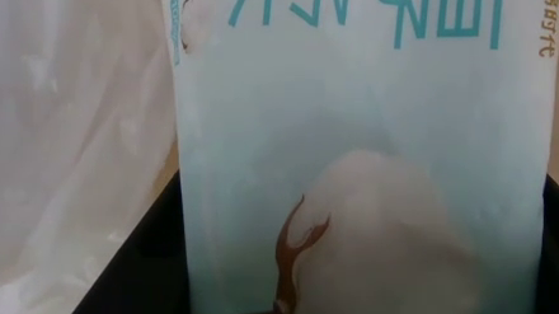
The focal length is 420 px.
What's the z-distance of pixel <242, 154> from the camera?
Answer: Approximately 79 mm.
Would pixel <397, 50> be farther from the viewpoint than pixel <118, 111>? (Y/N)
Answer: N.
Estimate depth: pixel <220, 289>.
Answer: Approximately 82 mm.
Would you say pixel <437, 129> sits under 30 mm away from the camera? (Y/N)
Answer: N.
I want to know how far pixel <436, 300> is from the camera.
Answer: Approximately 75 mm.
camera to pixel <324, 200> distance pls
Answer: Approximately 77 mm.
